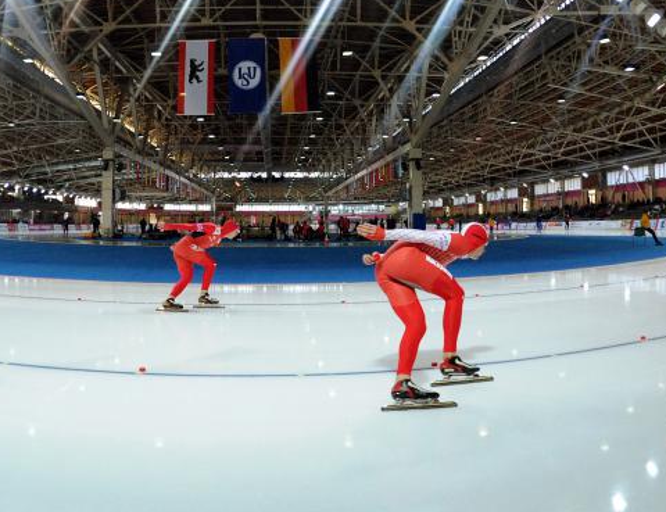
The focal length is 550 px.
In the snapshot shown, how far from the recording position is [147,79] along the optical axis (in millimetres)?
27671

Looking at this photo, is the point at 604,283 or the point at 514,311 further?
the point at 604,283

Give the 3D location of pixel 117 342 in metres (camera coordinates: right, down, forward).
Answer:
(-2.12, 0.84, 5.21)

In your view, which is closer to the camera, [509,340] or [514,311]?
[509,340]

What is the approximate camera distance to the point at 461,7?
2337cm

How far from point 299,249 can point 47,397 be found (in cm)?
2099

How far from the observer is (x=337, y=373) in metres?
4.35

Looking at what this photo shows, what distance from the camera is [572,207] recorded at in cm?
7000

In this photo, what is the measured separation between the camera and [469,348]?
5332mm

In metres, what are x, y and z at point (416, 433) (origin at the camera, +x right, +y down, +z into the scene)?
(0.44, 0.97, 3.18)

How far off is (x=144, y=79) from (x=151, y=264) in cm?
1479

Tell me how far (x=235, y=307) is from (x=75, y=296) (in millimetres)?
2757

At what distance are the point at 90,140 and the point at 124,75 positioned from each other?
57.5ft

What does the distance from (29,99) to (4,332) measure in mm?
31059

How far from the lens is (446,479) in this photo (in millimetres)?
2596

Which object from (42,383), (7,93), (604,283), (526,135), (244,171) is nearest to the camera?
(42,383)

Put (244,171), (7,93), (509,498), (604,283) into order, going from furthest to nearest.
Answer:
(244,171)
(7,93)
(604,283)
(509,498)

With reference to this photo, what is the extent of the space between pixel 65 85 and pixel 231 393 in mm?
22480

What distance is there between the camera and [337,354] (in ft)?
16.3

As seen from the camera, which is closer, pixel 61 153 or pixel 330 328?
pixel 330 328

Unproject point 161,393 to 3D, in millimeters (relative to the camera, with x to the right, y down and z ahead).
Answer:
(-1171, 930, 3671)

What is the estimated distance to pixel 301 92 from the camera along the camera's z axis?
1923 centimetres

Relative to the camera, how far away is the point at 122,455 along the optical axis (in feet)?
8.72
